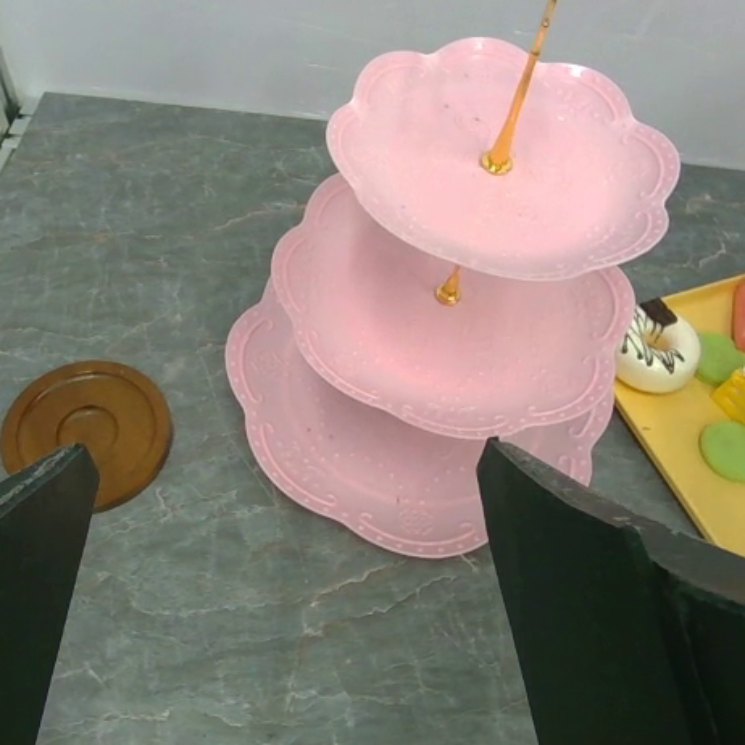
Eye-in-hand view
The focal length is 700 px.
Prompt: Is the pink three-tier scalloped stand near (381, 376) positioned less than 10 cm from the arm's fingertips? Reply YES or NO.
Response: NO.

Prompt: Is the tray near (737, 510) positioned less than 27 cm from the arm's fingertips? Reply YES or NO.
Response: NO.

